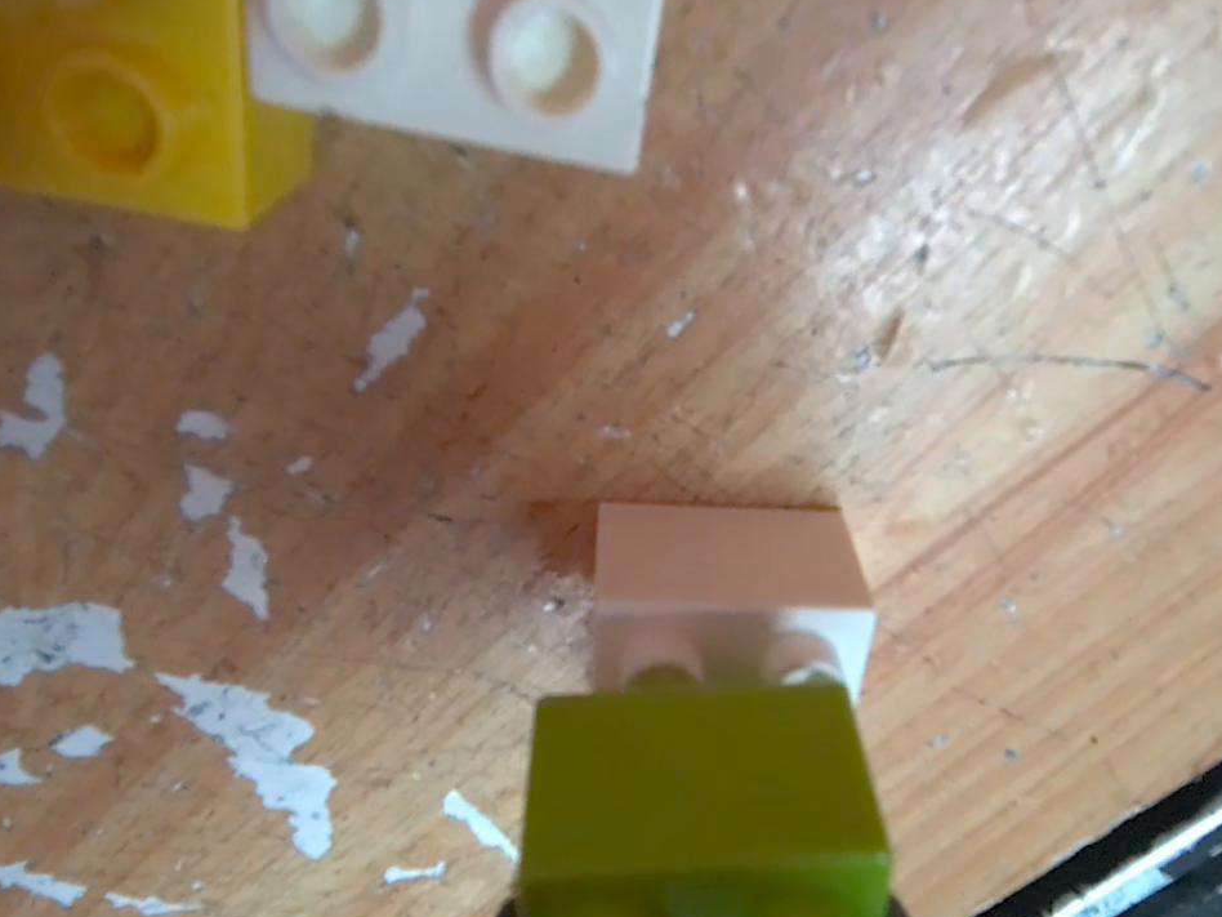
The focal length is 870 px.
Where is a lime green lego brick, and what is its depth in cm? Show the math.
Pixel: (705, 844)
Edges: (524, 914), (887, 895)
Span in the image = √((887 - 524)² + (914 - 895)²) = 363 px
Actual span ≈ 3.1 cm
Distance = focal length · actual span / span in the image = 870 · 3.1 / 363 = 7.4 cm
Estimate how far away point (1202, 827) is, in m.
0.156
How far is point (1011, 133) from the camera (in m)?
0.093
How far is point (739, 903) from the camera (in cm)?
7.5
